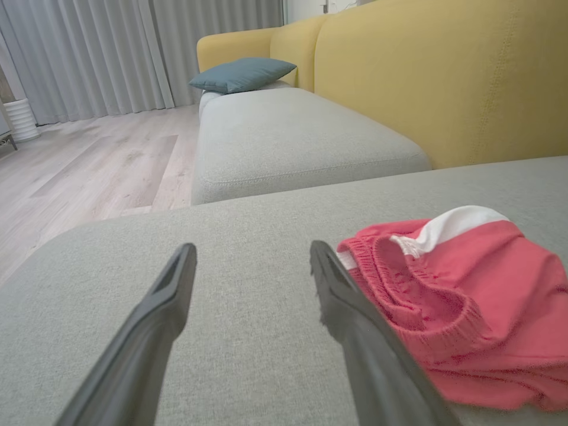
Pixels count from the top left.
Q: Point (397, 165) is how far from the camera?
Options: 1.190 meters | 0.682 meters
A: 0.682 meters
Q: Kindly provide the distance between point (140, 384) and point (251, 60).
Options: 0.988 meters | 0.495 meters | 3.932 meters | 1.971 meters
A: 1.971 meters
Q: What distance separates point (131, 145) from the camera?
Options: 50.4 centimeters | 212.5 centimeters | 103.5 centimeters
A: 212.5 centimeters
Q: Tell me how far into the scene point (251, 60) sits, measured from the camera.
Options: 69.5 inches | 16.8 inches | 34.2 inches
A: 69.5 inches
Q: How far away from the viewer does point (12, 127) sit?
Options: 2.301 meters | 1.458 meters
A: 2.301 meters
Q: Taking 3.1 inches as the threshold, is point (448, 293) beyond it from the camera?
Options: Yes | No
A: Yes
